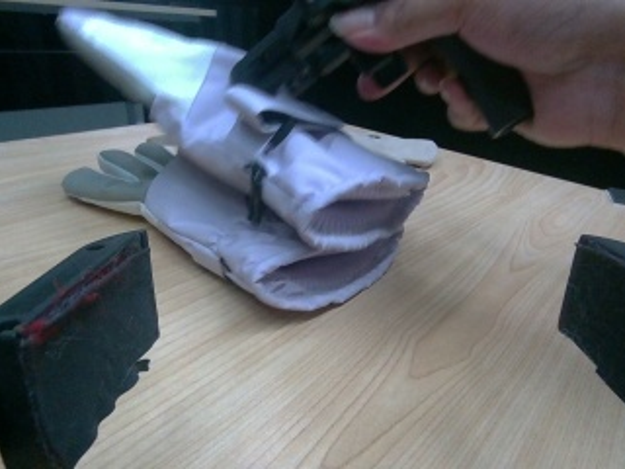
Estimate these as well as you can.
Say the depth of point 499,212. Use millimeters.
Close to 358 millimeters.
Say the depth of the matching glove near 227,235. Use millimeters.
Close to 228 millimeters.
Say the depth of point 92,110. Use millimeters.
Close to 1640 millimeters.
